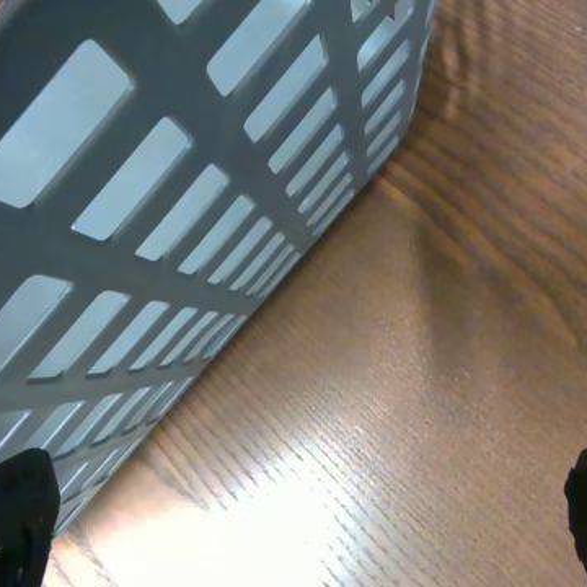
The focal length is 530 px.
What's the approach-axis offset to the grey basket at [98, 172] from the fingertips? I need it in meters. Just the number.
0.013
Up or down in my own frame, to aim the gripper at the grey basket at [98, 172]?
up
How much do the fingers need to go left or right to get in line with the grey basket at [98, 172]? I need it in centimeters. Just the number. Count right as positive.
-3.2
